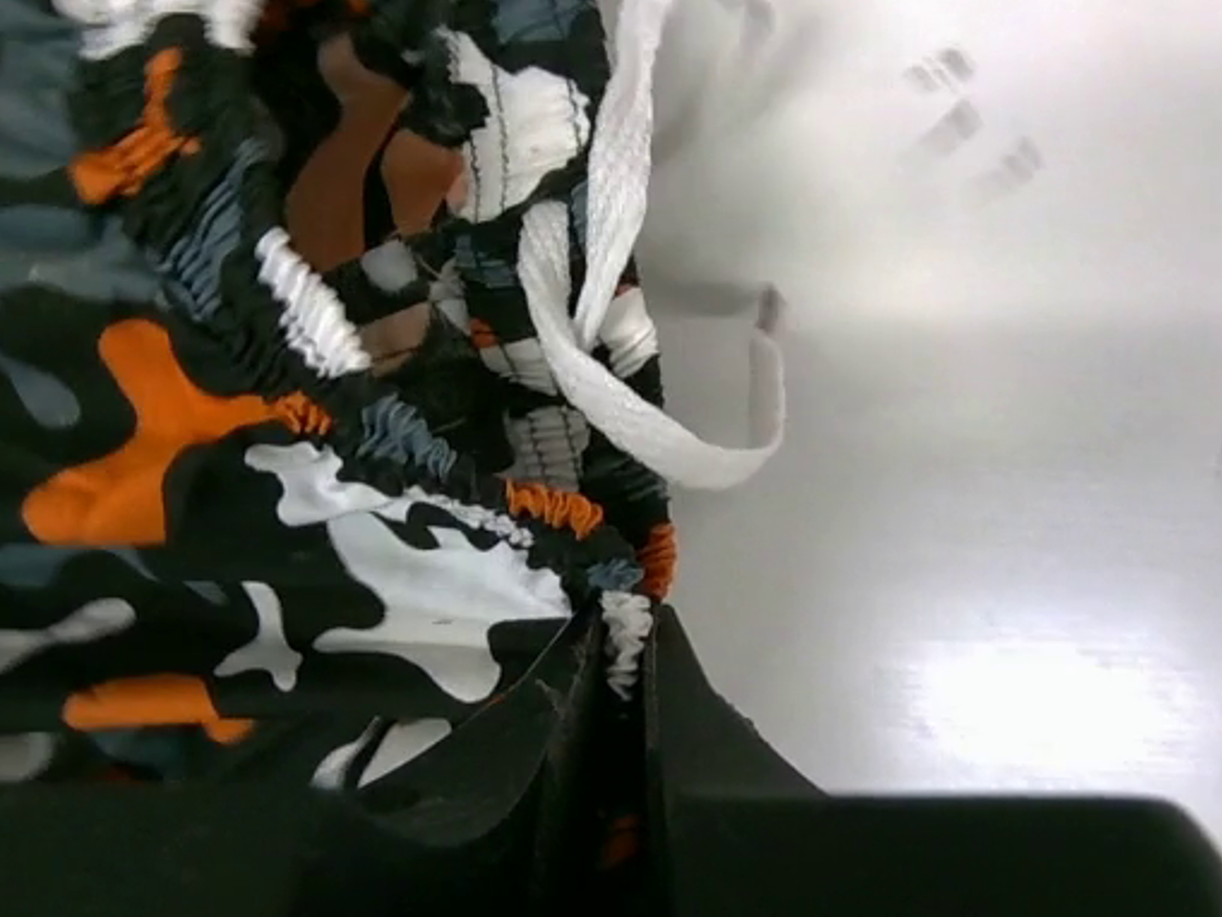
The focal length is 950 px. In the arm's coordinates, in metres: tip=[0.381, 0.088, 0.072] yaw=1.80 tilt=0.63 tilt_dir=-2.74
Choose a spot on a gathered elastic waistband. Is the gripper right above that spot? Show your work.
Gathered elastic waistband: pixel (589, 517)
Where the gripper would land: (627, 625)
Offset right in the picture ≈ -0.004 m
Offset up in the picture ≈ 0.019 m
Picture right, in the arm's axes = (cos(yaw), sin(yaw)) = (cos(1.80), sin(1.80)) = (-0.227, 0.974)
Picture up, in the arm's axes = (-sin(yaw), cos(yaw)) = (-0.974, -0.227)
Move = offset right * picture right + offset up * picture up = -0.004 * (-0.227, 0.974) + 0.019 * (-0.974, -0.227) = (-0.018, -0.008) m
New position = tip + move = (0.381, 0.088) + (-0.018, -0.008) = (0.363, 0.080) m
Length of the move = sqrt((-0.018)^2 + (-0.008)^2) = 0.01970 m
Lined up (within 0.02 m)? 0.01970 < 0.02, so yes
